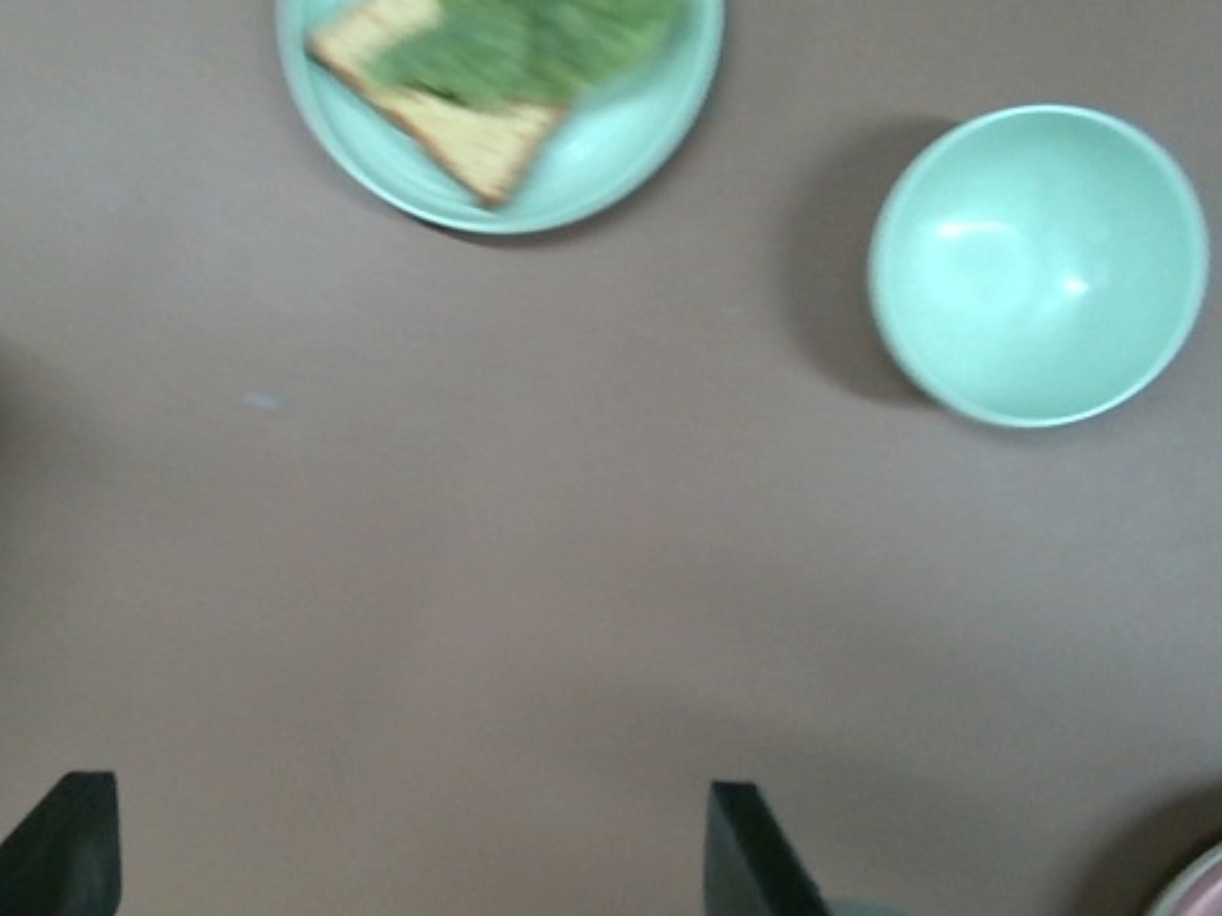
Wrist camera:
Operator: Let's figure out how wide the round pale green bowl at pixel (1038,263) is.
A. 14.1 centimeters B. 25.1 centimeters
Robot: A. 14.1 centimeters
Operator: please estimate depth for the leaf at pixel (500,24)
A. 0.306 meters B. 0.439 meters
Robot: B. 0.439 meters
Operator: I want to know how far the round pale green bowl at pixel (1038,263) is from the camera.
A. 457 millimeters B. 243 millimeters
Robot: A. 457 millimeters
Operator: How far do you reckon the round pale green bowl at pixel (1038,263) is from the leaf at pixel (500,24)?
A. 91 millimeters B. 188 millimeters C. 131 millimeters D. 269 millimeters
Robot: D. 269 millimeters
